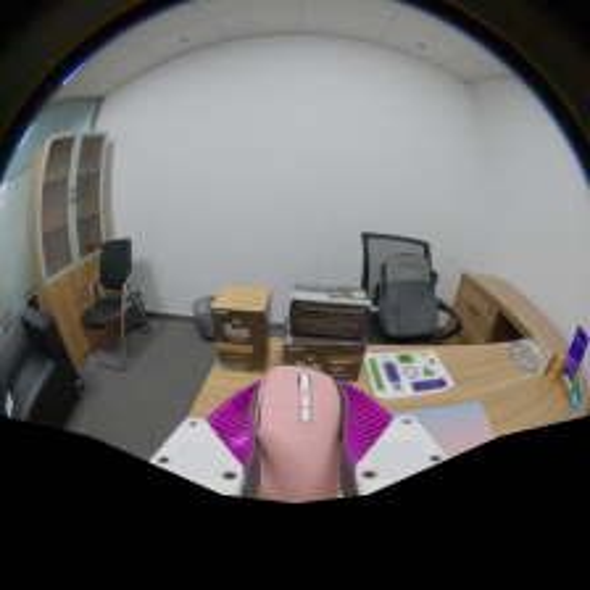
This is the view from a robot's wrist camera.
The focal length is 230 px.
What depth would a depth sensor at the camera report for the surface at (x=293, y=314)? (in m) Roughly 0.39 meters.
What depth would a depth sensor at the camera report for the surface at (x=330, y=148)? (in m) Roughly 1.37 meters.
What depth would a depth sensor at the camera report for the surface at (x=238, y=206)? (in m) Roughly 1.60 meters.
What depth would a depth sensor at the camera report for the surface at (x=312, y=483)? (in m) Roughly 0.08 meters.
What depth would a depth sensor at the camera report for the surface at (x=438, y=219)? (in m) Roughly 1.49 meters.
What depth would a depth sensor at the camera report for the surface at (x=251, y=206)? (in m) Roughly 1.59 meters.
Less than 0.9 meters from the camera: is that where the surface at (x=333, y=304) is? Return a boolean. True
